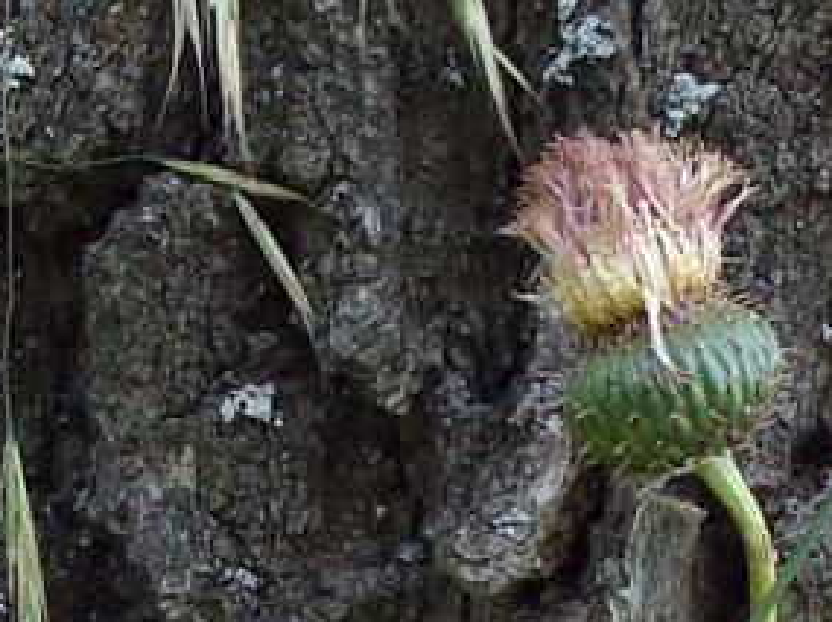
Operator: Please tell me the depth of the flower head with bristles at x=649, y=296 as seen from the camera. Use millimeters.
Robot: 405
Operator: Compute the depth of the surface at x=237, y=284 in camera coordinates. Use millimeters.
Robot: 463
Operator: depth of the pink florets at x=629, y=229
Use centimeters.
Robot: 41.4
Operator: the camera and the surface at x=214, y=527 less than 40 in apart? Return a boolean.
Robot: true
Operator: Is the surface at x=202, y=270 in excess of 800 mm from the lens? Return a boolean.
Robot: false
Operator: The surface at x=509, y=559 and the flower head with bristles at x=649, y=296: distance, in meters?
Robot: 0.055
